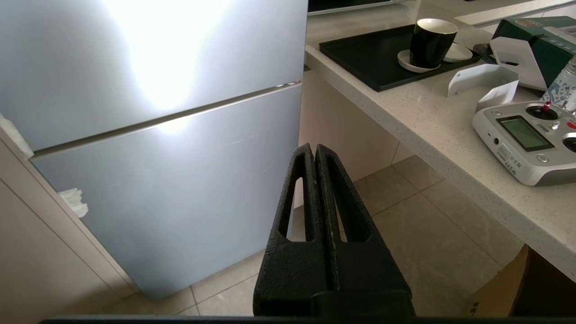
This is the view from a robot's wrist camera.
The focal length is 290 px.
Tip to tip, the black cup @ (434,30) measures about 117 millimetres.
Seen from the camera, the black cup @ (434,30) lies at a depth of 664 millimetres.
The black cup @ (434,30) is roughly 83 millimetres across.
The picture puts the cardboard box @ (531,290) at a depth of 823 millimetres.
The camera is separated from the black tray @ (365,53) by 754 millimetres.
